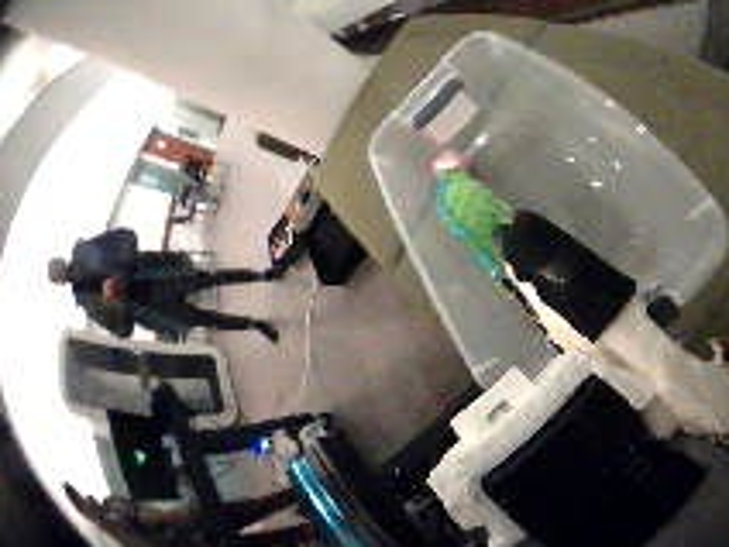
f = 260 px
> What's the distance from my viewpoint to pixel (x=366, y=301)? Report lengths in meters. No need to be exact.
Roughly 1.39 m.
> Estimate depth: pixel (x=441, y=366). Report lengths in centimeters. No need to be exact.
103 cm.
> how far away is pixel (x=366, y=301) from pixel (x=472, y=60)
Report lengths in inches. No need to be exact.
I get 47 in.
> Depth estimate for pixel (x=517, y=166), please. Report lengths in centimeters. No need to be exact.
39 cm, roughly.
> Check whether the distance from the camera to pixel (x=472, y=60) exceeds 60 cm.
no
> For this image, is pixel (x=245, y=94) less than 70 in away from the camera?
yes
